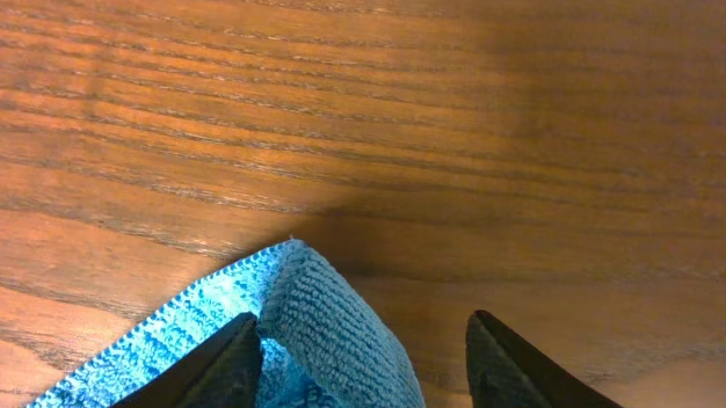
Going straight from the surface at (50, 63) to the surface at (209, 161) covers 0.062 meters.
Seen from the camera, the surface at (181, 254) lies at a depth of 0.117 meters.
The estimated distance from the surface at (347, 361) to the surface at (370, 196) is 0.051 meters.
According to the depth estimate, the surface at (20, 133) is 0.118 meters from the camera.
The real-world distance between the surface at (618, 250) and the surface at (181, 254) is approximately 0.140 meters.
